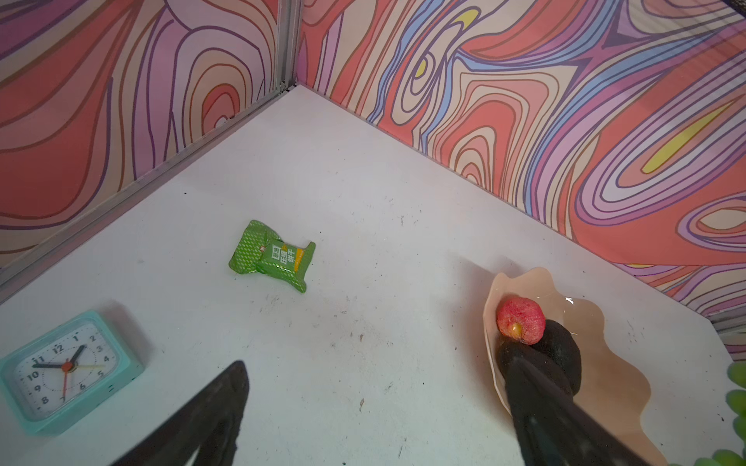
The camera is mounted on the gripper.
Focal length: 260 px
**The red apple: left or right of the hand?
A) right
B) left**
A

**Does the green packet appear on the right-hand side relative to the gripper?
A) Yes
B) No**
B

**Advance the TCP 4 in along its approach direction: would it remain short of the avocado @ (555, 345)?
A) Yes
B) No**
A

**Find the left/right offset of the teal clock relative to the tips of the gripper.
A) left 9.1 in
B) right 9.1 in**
A

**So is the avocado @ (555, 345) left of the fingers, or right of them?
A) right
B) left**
A

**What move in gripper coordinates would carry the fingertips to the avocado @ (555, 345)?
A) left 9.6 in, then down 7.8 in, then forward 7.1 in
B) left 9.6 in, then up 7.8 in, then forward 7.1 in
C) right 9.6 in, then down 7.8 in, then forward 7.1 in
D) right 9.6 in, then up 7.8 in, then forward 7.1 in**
C

